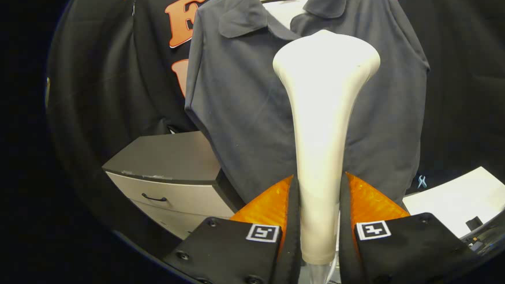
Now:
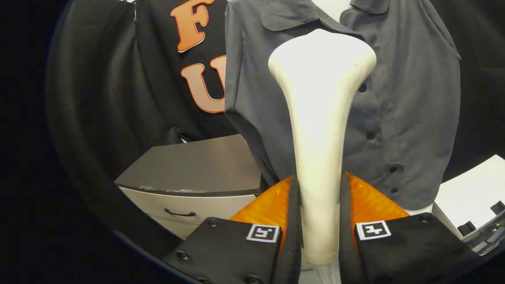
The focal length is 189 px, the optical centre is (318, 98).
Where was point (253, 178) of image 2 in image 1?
[214, 170]
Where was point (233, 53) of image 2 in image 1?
[193, 58]
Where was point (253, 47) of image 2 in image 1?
[210, 52]
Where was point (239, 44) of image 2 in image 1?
[199, 49]
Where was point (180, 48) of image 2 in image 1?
[171, 44]
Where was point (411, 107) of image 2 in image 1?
[365, 116]
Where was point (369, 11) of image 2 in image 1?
[322, 16]
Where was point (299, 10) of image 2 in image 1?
[251, 17]
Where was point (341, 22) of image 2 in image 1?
[291, 28]
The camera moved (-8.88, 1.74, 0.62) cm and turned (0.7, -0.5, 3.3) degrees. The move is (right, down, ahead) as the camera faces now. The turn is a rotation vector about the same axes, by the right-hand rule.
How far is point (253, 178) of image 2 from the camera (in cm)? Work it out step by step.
Match in image 1: (214, 170)
Lens distortion: too large to triangulate
Depth ≈ 33.7 cm
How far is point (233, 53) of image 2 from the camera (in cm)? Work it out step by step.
Match in image 1: (193, 58)
Lens distortion: too large to triangulate
Depth ≈ 28.1 cm
